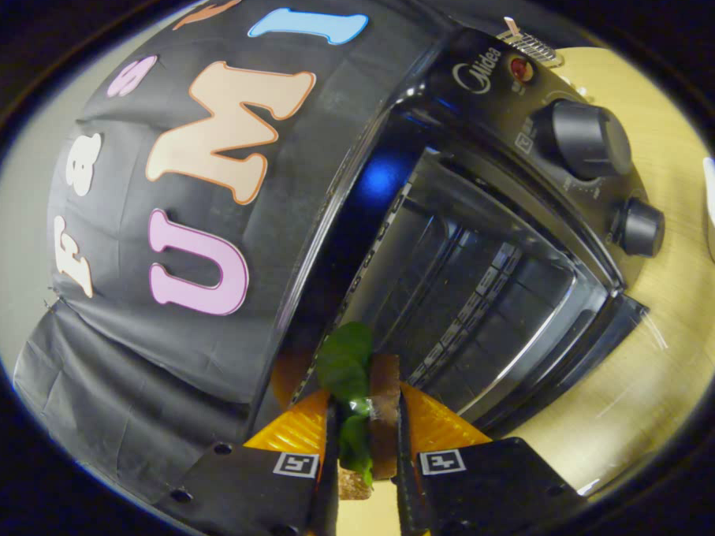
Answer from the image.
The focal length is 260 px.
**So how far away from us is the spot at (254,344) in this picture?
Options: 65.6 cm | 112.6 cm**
65.6 cm

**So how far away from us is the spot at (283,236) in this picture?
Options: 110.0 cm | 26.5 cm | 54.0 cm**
54.0 cm

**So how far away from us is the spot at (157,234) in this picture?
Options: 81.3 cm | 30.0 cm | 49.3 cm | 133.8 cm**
49.3 cm

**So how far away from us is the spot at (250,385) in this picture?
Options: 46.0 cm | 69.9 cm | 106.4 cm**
69.9 cm

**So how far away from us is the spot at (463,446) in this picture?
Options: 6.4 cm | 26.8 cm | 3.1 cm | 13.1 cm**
6.4 cm

